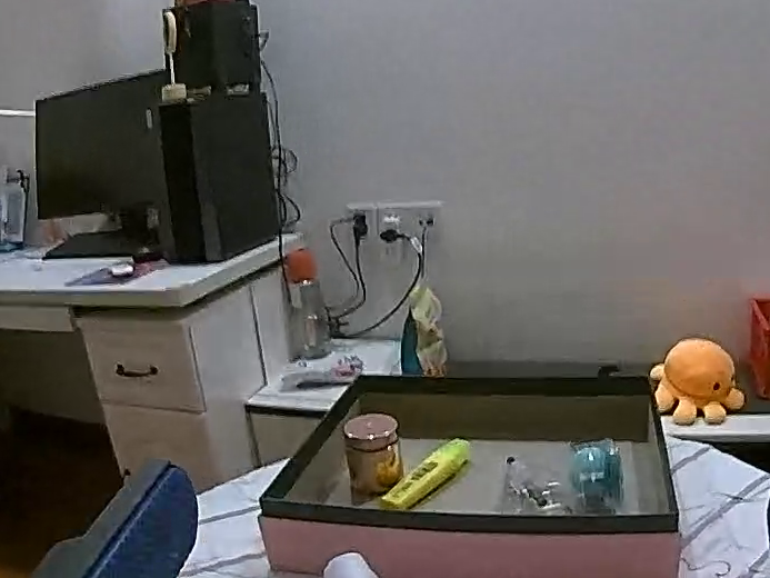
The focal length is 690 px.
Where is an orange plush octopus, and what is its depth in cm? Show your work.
Position in the image: (698, 376)
Opposite edges: (681, 340), (707, 424)
Apparent size = √((707 - 681)² + (424 - 340)²) = 88 px
Actual size ≈ 17.4 cm
Depth = focal length · actual size / apparent size = 690 · 17.4 / 88 = 136.4 cm
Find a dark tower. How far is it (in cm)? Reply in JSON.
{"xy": [220, 176], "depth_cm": 141.9}
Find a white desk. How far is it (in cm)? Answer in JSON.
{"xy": [95, 298], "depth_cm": 124.7}
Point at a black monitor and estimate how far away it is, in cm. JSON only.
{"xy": [103, 165], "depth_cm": 161.0}
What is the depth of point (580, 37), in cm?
145.5
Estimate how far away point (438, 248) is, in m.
1.639
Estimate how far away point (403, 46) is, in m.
1.543
